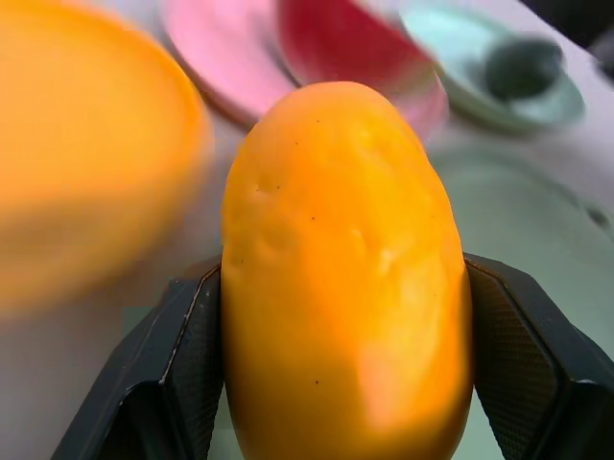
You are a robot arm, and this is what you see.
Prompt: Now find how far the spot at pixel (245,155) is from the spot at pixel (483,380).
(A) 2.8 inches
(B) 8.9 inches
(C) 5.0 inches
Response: A

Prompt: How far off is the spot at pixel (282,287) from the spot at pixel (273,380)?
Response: 0.7 inches.

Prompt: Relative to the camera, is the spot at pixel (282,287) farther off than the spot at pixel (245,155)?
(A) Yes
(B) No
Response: B

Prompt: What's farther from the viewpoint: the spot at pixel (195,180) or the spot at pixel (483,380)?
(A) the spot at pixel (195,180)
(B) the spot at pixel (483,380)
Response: A

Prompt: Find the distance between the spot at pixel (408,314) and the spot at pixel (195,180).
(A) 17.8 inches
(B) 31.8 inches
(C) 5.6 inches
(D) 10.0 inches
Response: C

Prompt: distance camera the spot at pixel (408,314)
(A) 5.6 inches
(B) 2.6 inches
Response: B

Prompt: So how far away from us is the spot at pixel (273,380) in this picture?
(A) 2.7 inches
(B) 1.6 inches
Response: A

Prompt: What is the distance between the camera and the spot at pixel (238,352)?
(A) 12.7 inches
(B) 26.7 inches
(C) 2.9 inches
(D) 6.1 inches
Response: C

